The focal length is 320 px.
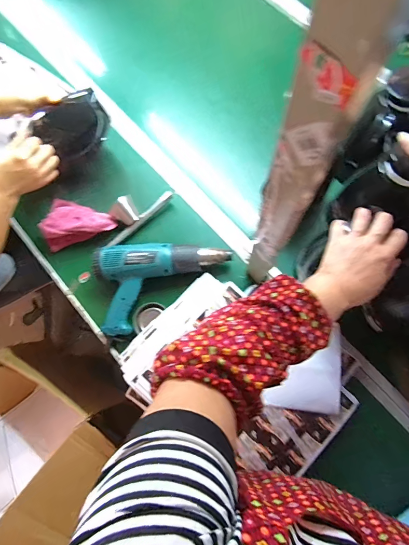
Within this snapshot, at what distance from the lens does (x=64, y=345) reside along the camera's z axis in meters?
1.28

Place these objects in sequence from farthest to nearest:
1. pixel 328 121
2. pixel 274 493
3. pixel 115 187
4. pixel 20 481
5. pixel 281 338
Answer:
pixel 20 481 → pixel 115 187 → pixel 281 338 → pixel 274 493 → pixel 328 121

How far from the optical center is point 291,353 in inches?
14.50

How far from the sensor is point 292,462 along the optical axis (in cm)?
57.1

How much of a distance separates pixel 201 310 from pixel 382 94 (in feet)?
1.61

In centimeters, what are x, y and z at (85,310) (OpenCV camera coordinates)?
(-26.0, 8.3, 69.3)

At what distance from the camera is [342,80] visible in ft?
0.56

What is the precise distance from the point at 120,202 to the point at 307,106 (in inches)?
21.80

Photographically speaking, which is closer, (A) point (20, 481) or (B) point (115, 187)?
(B) point (115, 187)

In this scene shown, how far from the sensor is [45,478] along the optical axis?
0.75 m

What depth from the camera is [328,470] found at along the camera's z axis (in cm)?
60.9

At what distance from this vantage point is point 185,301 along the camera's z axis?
2.079 ft

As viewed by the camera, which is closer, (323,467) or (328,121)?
(328,121)

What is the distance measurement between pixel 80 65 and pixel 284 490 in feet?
5.06

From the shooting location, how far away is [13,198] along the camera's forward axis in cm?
61.8

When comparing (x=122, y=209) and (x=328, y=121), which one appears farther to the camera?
(x=122, y=209)

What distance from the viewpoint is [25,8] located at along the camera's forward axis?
1.10m

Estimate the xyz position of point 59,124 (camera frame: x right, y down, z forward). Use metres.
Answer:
(-0.356, -0.362, 0.780)

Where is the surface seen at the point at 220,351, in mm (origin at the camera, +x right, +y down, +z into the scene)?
(17, 81, 326)

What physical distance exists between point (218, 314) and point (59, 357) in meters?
1.09

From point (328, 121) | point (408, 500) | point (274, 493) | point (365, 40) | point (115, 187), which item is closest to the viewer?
point (365, 40)

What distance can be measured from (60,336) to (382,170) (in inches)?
48.67

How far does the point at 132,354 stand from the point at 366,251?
0.46 meters
